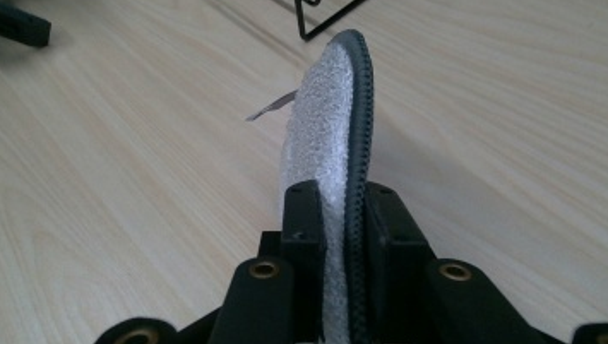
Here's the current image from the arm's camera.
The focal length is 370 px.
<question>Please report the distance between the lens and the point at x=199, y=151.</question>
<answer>It's 0.220 m away.</answer>
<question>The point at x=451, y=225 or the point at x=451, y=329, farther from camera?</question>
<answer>The point at x=451, y=225 is further.</answer>
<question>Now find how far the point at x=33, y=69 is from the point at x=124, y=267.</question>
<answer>I get 0.190 m.</answer>
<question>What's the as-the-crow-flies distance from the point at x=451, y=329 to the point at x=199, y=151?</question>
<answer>It's about 0.188 m.</answer>
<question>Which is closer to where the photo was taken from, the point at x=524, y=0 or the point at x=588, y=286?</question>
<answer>The nearer one is the point at x=588, y=286.</answer>
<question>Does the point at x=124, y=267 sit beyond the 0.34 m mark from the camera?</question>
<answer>nope</answer>
